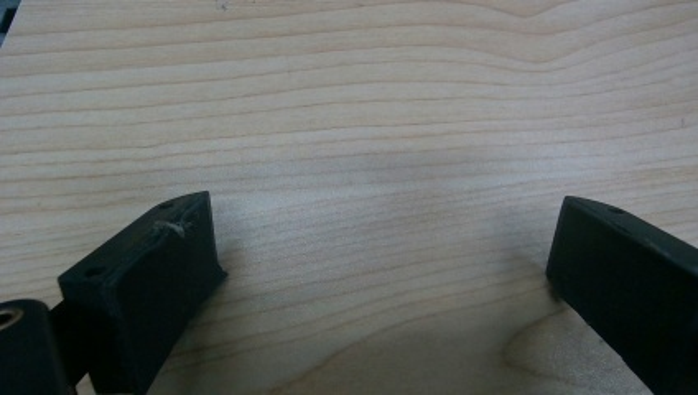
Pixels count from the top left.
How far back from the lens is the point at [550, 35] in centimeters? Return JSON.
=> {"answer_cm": 13.8}
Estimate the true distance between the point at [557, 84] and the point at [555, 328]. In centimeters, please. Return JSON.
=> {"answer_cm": 8.5}
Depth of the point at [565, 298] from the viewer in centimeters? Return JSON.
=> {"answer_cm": 9.1}
